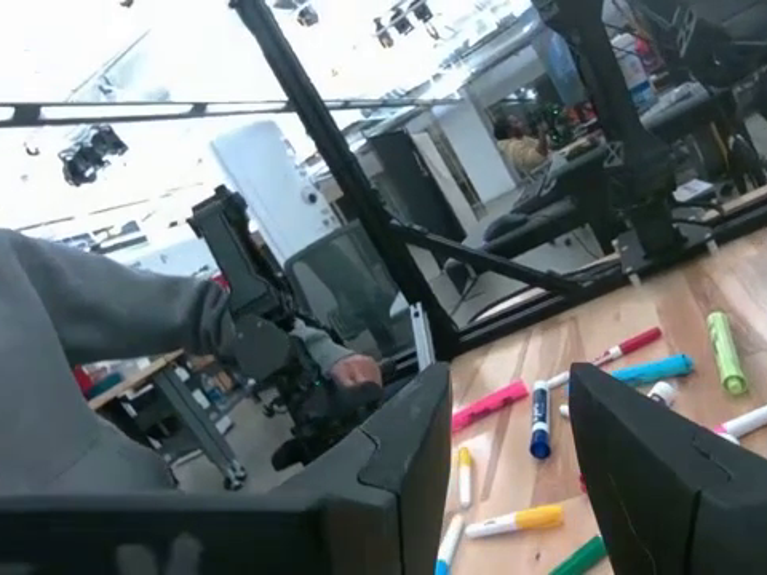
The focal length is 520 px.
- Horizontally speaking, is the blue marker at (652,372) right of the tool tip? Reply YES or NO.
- YES
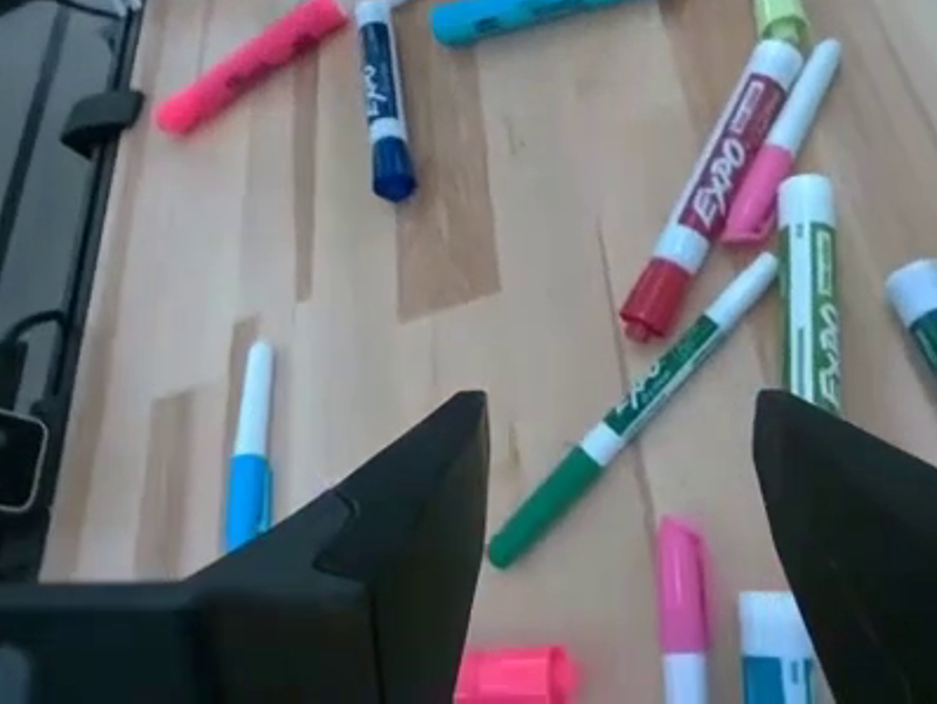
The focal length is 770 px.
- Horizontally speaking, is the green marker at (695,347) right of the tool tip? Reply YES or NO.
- YES
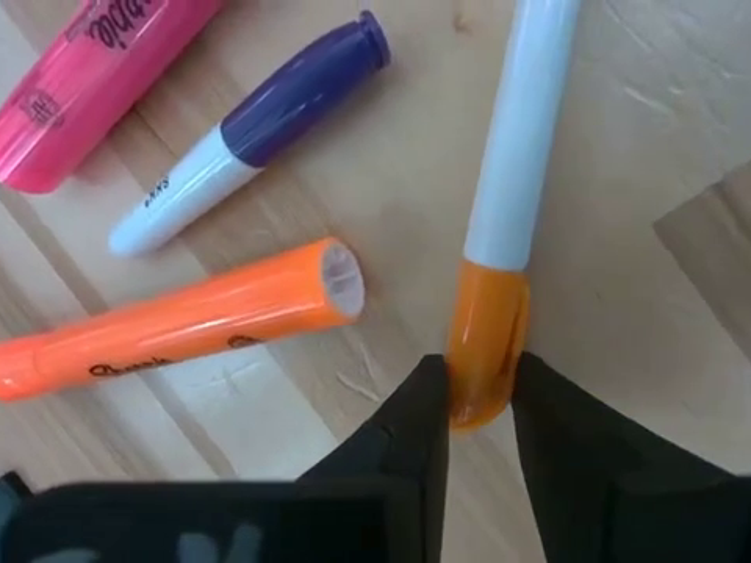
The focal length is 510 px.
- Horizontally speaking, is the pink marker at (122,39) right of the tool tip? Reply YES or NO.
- NO
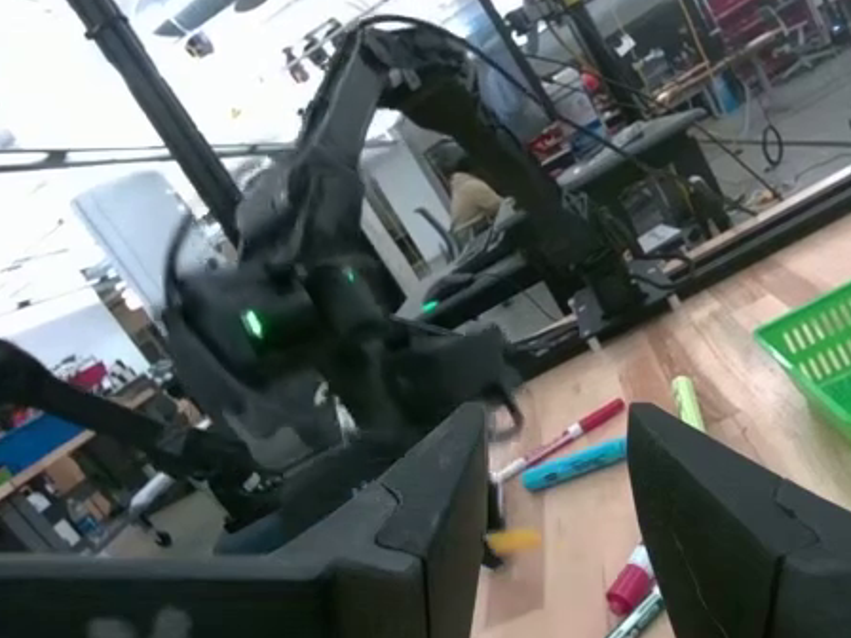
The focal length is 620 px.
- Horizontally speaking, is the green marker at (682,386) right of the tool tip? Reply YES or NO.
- YES
